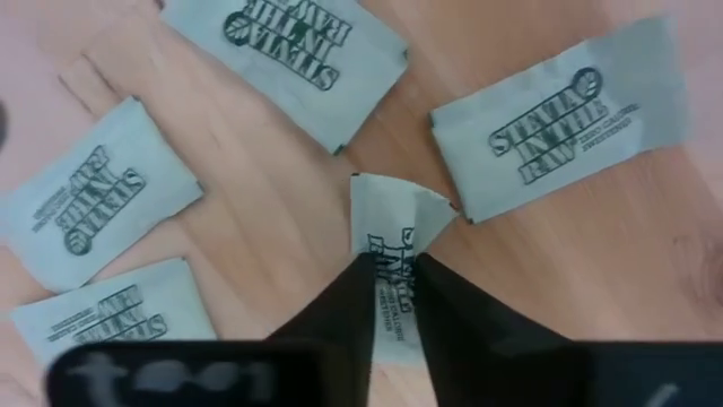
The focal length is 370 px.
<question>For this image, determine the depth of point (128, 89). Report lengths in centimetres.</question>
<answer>Approximately 10.4 centimetres.</answer>
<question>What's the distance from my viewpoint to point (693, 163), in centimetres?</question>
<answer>Roughly 10.0 centimetres from the viewpoint.</answer>
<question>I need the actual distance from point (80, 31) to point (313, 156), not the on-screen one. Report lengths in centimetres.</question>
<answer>approx 7.4 centimetres</answer>
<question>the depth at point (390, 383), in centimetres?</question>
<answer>Around 11.7 centimetres.</answer>
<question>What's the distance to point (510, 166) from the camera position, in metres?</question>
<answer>Point (510, 166) sits about 0.102 metres away.</answer>
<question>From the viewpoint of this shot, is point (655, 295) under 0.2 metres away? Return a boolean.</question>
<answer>true</answer>
